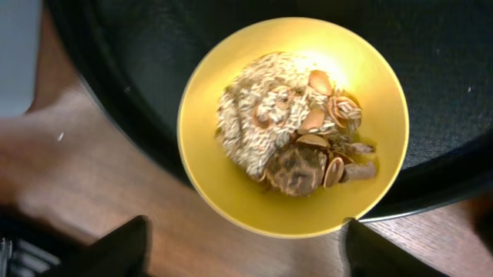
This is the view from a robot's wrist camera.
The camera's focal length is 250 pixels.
(1) Is there more horizontal room between the round tray at (137, 41) and the left edge of the photo than between it and the right edge?
[A] yes
[B] no
Solution: [B]
(2) Panning which way, right or left, would bring the round tray at (137, 41) through the centre of the view before it exits?
[A] left
[B] right
Solution: [A]
